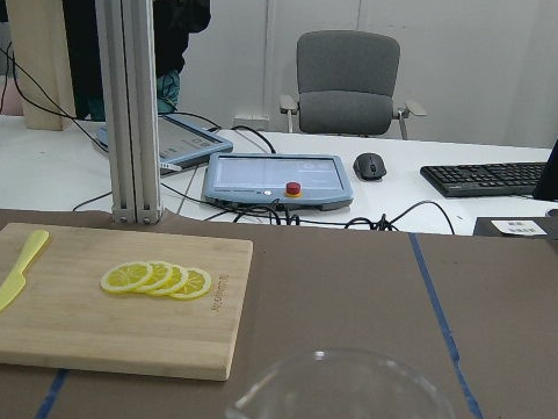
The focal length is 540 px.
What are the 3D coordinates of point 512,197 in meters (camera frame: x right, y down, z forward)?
(0.513, -0.026, 1.164)

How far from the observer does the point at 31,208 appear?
3.344 ft

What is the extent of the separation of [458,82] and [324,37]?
32.54 inches

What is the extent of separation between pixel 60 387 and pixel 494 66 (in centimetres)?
256.7

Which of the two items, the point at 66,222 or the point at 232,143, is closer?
the point at 66,222

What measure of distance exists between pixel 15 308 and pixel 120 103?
27.4 centimetres

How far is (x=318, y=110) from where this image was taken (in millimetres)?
2232

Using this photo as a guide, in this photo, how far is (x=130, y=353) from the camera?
1.731 feet

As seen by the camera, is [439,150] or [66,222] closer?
[66,222]

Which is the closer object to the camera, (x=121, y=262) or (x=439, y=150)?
(x=121, y=262)

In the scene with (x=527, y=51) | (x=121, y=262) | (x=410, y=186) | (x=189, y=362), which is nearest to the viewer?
(x=189, y=362)

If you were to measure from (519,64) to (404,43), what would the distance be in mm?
578

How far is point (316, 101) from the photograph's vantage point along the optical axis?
7.349 feet

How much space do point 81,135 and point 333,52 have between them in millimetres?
1207

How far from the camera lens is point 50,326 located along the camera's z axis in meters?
0.555

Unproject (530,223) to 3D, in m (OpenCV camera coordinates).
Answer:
(0.438, 0.024, 0.922)

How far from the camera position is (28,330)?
1.800 feet

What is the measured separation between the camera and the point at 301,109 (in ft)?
7.335

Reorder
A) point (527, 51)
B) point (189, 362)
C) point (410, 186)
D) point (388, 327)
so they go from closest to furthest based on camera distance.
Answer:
point (189, 362) → point (388, 327) → point (410, 186) → point (527, 51)

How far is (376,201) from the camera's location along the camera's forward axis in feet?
3.657

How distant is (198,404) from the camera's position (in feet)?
1.637

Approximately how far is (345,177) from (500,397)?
0.670 meters

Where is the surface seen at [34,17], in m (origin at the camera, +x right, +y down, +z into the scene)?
(-0.567, -0.444, 1.254)
